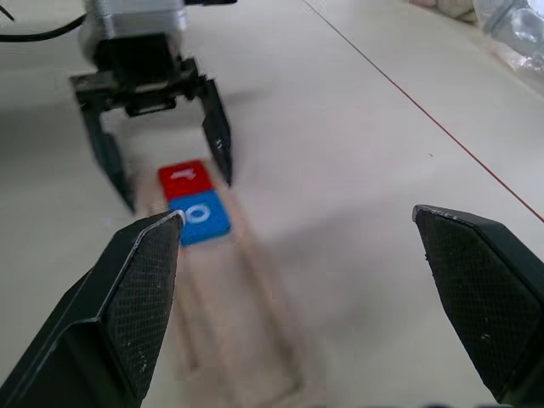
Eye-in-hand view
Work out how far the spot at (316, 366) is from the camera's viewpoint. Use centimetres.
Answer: 17.9
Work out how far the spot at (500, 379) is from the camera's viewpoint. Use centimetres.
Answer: 6.7
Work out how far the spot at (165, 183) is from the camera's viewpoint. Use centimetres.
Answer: 23.7
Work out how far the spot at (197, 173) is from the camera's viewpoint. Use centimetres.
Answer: 24.5
